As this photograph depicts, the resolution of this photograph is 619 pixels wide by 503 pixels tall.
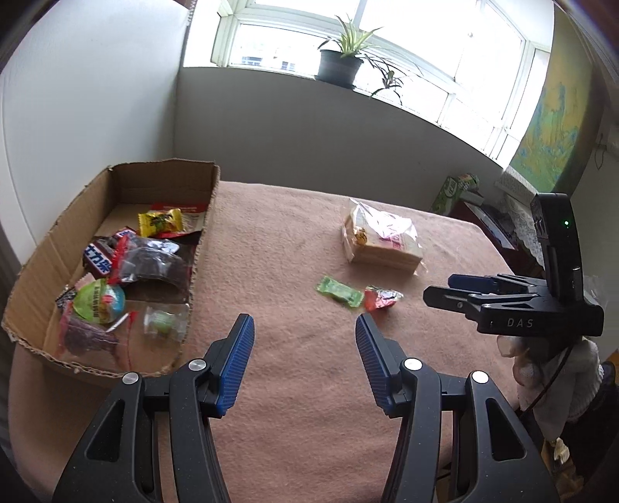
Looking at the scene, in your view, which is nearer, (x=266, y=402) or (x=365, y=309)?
(x=266, y=402)

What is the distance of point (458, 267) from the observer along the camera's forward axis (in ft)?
1.156

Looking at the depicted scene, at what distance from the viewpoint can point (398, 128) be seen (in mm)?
739

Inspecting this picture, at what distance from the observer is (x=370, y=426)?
0.490 feet

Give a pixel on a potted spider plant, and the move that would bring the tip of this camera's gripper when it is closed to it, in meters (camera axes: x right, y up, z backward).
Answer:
[342,58], offset (0.119, 0.652, -0.413)

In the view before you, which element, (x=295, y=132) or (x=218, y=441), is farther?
(x=295, y=132)

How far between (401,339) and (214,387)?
20.4 centimetres

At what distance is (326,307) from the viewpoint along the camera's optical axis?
232 millimetres

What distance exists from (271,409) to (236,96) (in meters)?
0.774

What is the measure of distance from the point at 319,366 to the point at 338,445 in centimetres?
7.0

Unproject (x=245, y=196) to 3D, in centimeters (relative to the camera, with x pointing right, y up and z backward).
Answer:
(-8.9, 9.0, -34.0)

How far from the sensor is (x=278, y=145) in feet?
2.403

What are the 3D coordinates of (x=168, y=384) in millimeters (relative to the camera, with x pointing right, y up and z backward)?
(-50, -46, -67)

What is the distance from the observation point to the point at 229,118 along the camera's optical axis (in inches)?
25.02

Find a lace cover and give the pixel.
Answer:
(518, 228)

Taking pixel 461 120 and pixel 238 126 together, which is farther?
pixel 461 120

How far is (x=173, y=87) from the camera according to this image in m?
0.497

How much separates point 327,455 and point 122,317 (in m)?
0.181

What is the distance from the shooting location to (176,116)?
58.5 cm
